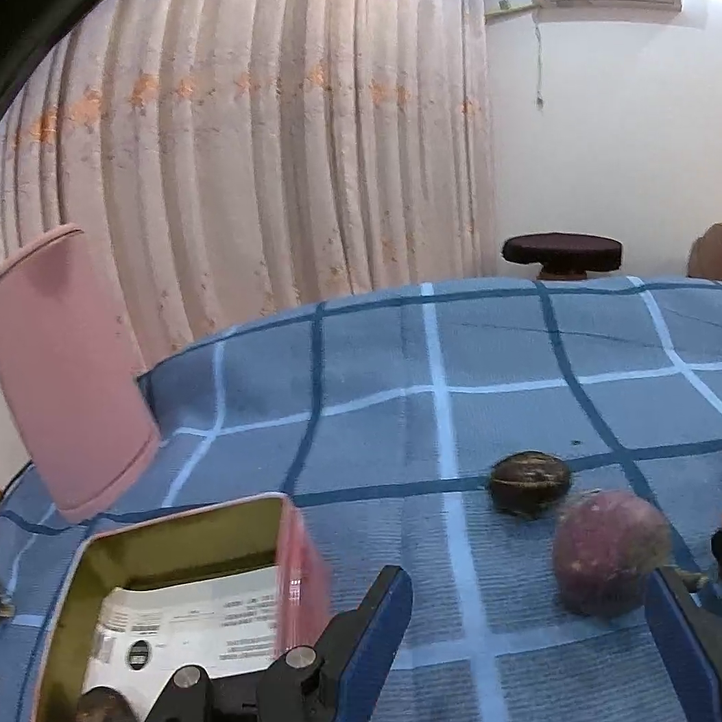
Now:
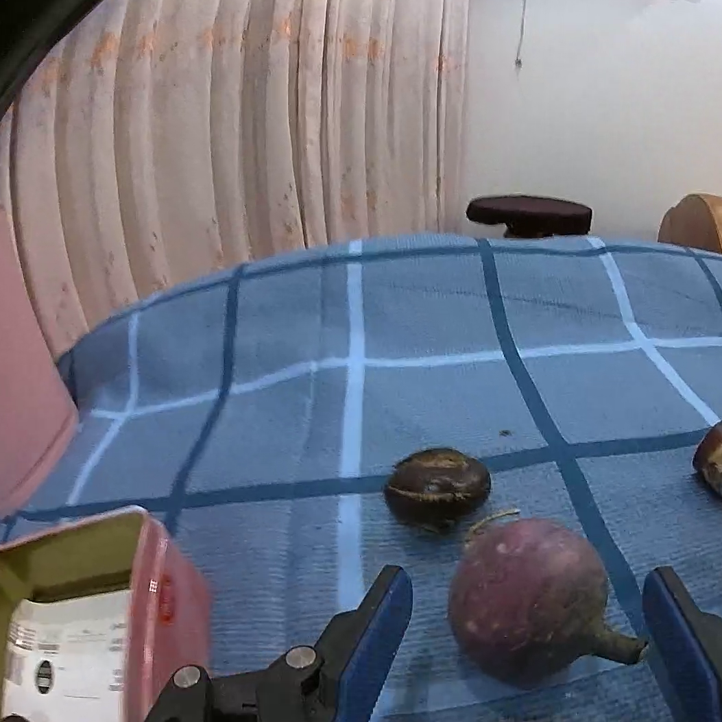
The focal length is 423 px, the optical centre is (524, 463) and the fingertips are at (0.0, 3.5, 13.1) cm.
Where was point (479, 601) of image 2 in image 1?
[581, 546]
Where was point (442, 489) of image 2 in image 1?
[537, 479]
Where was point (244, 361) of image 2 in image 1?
[334, 387]
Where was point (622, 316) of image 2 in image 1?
[663, 345]
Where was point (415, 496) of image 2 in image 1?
[517, 484]
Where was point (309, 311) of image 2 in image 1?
[391, 345]
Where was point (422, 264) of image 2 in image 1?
[487, 304]
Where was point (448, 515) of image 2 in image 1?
[543, 500]
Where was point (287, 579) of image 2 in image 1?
[403, 557]
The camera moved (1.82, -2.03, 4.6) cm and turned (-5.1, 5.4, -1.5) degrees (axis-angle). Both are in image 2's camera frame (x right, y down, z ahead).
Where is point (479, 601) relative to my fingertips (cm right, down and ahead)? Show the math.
In image 1: (581, 546)
Lens distortion: small
With the camera's turn undone = (581, 546) rotated by (5.1, -5.4, 1.5) degrees = (539, 508)
Shift in y = 508 − 601 = -93 px
Pixels from centre = 508 − 463 = 45 px
Depth = (focal length × move down − pixels from centre × move ahead) ÷ shift = (423 × (-2.03) − 45 × 4.6) ÷ (-93) = (-858.69 − 207) ÷ (-93) = -1065.69 ÷ (-93) = 11.5 cm
Right of the camera ≈ -1.3 cm
Down from the camera ≈ 3.9 cm
Offset = (right, down, depth) − fingertips = (-1.3, 3.9, 11.5) − (0.0, 3.5, 13.1) = (-1.3, 0.4, -1.6) cm
Between the fingers? yes
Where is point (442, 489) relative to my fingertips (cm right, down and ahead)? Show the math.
In image 1: (537, 479)
Lens distortion: small
With the camera's turn undone = (537, 479) rotated by (5.1, -5.4, 1.5) degrees = (497, 441)
Shift in x = 497 − 442 = 55 px
Pixels from centre = 497 − 524 = -27 px
Depth = (focal length × move right − pixels from centre × move ahead) ÷ shift = (423 × 1.82 − (-27) × 4.6) ÷ 55 = (769.86 − (-124.2)) ÷ 55 = 894.06 ÷ 55 = 16.3 cm
Right of the camera = (x − centre x) × depth ÷ focal length = (442 − 524) × 16.3 ÷ 423 = -3.2 cm
Down from the camera = (y − centre y) × depth ÷ focal length = (489 − 463) × 16.3 ÷ 423 = 1.0 cm
Offset = (right, down, depth) − fingertips = (-3.2, 1.0, 16.3) − (0.0, 3.5, 13.1) = (-3.2, -2.5, 3.2) cm
Between the fingers? no
